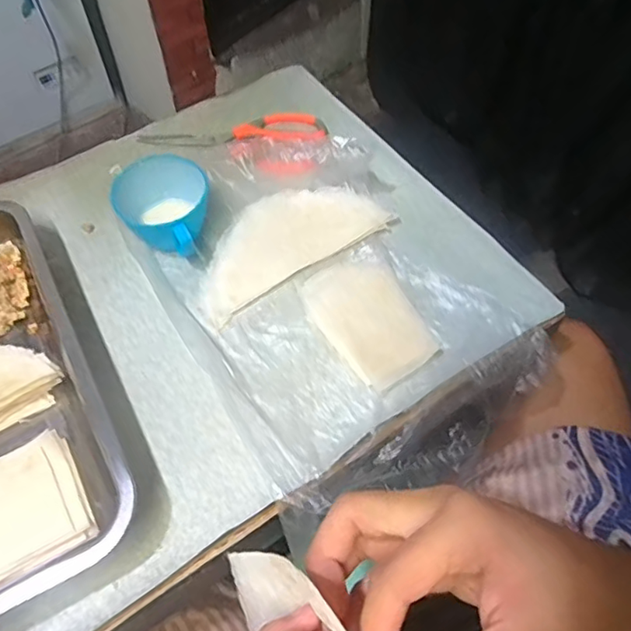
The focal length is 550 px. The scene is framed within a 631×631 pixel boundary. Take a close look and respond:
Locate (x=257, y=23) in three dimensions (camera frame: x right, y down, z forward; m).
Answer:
(-0.138, -0.696, 1.323)

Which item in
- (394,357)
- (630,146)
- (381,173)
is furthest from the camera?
(630,146)

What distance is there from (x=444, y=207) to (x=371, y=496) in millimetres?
377

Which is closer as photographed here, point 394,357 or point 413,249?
point 394,357

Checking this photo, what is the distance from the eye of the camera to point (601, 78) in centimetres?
95.2

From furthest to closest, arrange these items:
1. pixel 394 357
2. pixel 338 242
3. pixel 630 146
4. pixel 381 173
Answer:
pixel 630 146 > pixel 381 173 > pixel 338 242 > pixel 394 357

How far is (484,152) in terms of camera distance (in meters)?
1.296

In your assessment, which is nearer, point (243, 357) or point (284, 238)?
point (243, 357)

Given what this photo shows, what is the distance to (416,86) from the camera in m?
1.376

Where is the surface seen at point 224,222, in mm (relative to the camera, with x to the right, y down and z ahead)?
(-89, -91, 545)

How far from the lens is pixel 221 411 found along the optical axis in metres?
0.457

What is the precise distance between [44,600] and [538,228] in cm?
120.5

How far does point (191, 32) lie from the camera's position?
1.171 meters

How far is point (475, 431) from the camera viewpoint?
0.459 meters

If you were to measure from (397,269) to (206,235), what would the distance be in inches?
7.45

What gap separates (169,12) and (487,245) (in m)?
0.907

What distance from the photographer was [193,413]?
1.502 ft

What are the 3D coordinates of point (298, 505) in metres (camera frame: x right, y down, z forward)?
(-0.013, 0.137, 0.401)

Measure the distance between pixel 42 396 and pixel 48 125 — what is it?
1.154 metres

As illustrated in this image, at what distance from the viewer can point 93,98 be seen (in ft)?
4.578

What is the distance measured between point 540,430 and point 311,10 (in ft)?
4.164

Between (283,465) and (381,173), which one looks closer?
(283,465)

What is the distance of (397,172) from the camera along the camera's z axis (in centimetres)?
59.1
